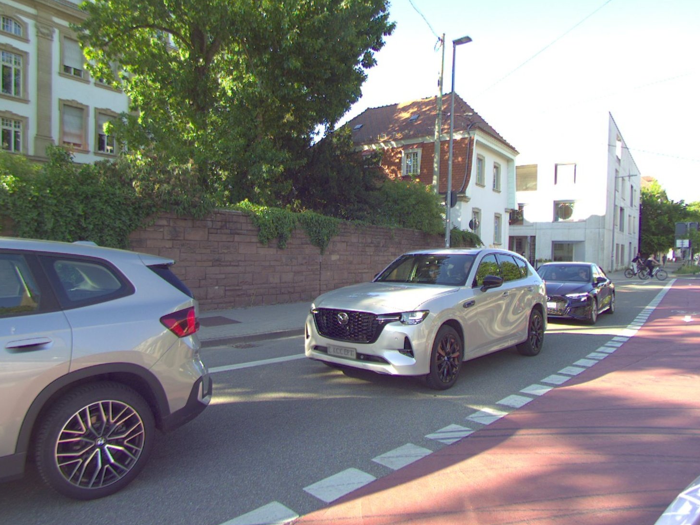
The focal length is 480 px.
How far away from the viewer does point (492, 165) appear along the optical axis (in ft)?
97.6

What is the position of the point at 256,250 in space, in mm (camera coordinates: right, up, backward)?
(-2478, 291, -12395)

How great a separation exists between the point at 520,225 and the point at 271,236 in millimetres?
39043

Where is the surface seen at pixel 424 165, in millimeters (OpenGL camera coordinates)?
(4199, 5357, -27599)

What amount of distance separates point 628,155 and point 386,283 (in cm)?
5597

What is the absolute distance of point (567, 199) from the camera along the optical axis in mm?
45061

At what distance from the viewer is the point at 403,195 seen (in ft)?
67.0

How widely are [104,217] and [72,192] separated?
744 mm

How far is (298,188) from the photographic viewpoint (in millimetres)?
18847

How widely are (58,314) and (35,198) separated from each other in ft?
23.1

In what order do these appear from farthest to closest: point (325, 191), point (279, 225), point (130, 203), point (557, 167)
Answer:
1. point (557, 167)
2. point (325, 191)
3. point (279, 225)
4. point (130, 203)

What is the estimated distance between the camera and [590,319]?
1156 cm

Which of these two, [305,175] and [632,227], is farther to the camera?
[632,227]

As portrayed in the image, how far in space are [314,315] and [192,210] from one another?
18.8 feet

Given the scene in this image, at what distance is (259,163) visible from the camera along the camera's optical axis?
564 inches

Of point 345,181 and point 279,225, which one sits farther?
point 345,181

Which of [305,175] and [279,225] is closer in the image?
[279,225]

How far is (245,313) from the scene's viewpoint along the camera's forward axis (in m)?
10.9

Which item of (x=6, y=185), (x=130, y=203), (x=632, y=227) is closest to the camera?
(x=6, y=185)

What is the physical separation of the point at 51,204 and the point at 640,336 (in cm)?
1142

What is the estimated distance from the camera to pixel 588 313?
1120cm

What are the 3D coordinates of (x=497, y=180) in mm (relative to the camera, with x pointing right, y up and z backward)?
(9394, 5092, -31293)

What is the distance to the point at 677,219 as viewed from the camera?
68466mm
